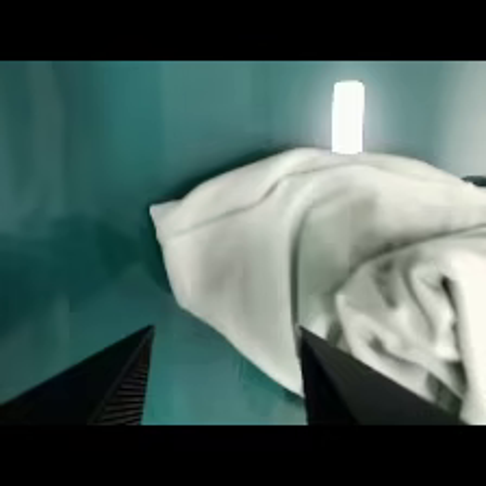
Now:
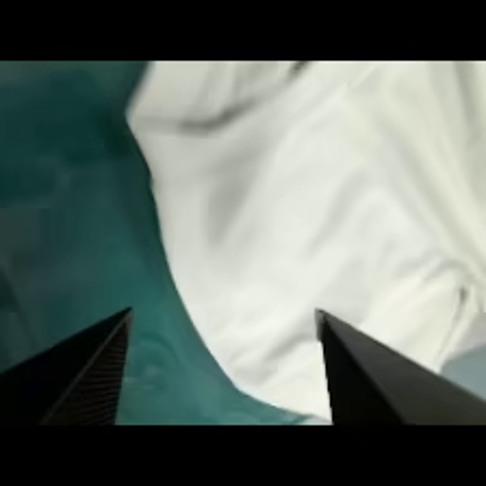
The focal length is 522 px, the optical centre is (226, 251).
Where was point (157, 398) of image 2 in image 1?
out of view
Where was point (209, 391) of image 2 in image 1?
out of view
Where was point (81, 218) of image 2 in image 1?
out of view
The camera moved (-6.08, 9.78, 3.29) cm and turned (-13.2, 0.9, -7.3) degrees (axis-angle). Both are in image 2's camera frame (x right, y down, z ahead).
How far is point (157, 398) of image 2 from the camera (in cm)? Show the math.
Match in image 1: out of view, so can't triangulate
Depth by eye: about 29.7 cm
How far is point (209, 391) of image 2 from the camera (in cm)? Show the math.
Match in image 1: out of view, so can't triangulate
Depth by eye: about 31.5 cm
